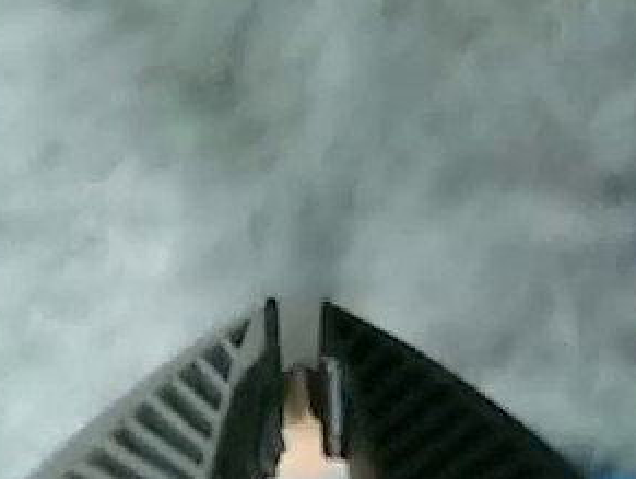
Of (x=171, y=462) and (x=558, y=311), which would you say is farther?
(x=558, y=311)

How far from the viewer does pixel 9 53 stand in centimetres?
11.5

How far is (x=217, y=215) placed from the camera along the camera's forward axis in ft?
0.426

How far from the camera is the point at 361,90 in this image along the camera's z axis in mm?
120

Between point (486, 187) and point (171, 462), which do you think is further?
point (486, 187)

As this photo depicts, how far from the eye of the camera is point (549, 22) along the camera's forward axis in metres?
0.116

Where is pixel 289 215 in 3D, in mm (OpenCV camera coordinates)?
(-4, -3, 131)

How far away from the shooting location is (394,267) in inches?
5.44

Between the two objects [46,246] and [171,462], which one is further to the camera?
[46,246]

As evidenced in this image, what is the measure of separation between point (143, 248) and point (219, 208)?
0.038ft

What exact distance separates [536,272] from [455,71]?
35 mm

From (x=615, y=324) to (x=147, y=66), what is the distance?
0.078 metres

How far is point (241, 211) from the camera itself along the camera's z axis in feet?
0.425

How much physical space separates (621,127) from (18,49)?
0.244ft

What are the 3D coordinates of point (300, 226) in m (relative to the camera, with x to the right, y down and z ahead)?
(-0.002, -0.002, 0.132)

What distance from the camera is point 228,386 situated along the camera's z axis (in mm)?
106

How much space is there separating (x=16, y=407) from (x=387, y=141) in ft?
0.222

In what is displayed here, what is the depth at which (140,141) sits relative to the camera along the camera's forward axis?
0.123m

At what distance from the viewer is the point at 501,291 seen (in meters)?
0.142

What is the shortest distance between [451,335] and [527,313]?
1.2 cm

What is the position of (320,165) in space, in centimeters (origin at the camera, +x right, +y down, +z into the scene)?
(0.0, -0.9, 12.7)
